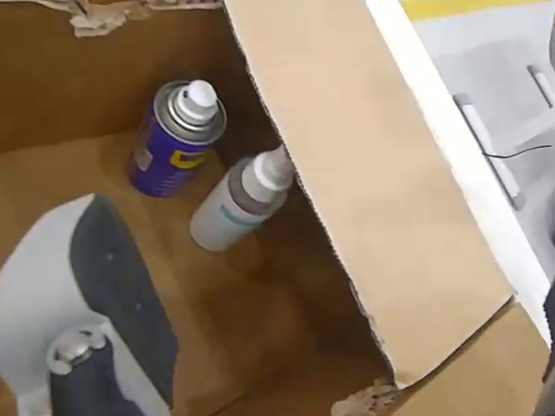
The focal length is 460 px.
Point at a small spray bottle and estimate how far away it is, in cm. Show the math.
Pixel: (252, 191)
Endpoints: (224, 176), (262, 221)
Apparent span = sqrt((262 - 224)^2 + (221 - 176)^2) = 59 px
Actual span ≈ 3.6 cm
Depth = focal length * actual span / apparent span = 460 * 3.6 / 59 = 28.1 cm
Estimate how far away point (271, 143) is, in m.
0.317
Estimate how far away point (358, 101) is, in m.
0.270
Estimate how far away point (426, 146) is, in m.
0.294
